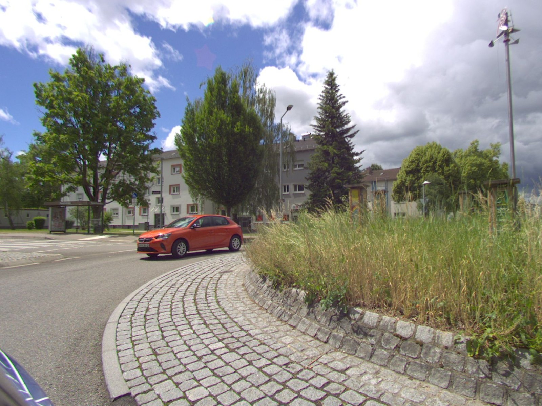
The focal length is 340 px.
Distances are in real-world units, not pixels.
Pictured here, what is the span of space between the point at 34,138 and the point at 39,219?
1255 inches

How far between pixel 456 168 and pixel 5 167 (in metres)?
62.2

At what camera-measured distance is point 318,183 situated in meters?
35.2

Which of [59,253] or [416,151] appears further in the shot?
[416,151]

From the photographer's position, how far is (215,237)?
1232cm

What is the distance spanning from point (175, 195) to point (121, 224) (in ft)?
39.2

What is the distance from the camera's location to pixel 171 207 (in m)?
47.9

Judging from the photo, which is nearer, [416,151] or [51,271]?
[51,271]

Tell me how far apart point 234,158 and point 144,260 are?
30.9ft

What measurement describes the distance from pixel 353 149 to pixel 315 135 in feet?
13.3

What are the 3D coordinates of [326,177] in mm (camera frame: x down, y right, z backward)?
(-2459, 5475, -33297)

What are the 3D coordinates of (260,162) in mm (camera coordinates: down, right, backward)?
(-2496, -641, -21497)

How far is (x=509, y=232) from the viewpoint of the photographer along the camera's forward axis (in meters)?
3.26

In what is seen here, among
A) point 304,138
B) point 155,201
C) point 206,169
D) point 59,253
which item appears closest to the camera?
point 59,253

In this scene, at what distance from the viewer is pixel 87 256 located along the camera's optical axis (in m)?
13.8

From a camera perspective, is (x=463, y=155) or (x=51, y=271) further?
(x=463, y=155)

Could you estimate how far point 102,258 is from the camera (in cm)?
1263

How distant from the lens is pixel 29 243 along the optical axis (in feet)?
70.6

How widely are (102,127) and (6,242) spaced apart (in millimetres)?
10917

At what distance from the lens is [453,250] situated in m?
3.40

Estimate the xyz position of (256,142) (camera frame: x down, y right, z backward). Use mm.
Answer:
(-3741, -910, -21378)

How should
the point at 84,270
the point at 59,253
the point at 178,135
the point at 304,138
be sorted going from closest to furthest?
1. the point at 84,270
2. the point at 59,253
3. the point at 178,135
4. the point at 304,138

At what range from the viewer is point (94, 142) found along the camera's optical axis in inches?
1214
